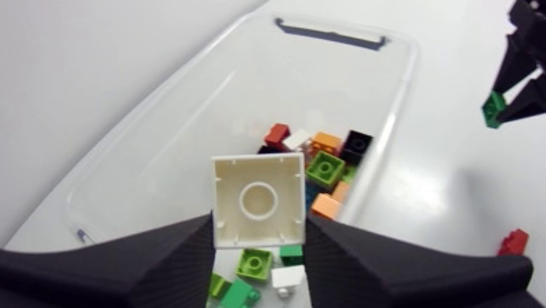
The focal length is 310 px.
Teleop here, how wide is the white duplo brick located at x=259, y=197 so I can set the jaws? Roughly is fine. I'd put it at 3 cm.
how far away is the white duplo brick located at x=259, y=197 from the camera in this shot
Roughly is fine. 10 cm from the camera.
